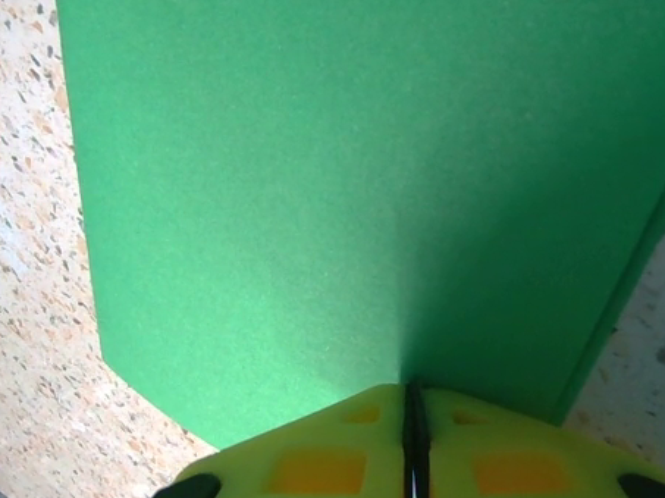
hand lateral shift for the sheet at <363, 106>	Left: 0.7 centimeters
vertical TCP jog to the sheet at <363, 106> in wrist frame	Up: 5.1 centimeters
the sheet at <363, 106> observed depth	7.2 centimeters
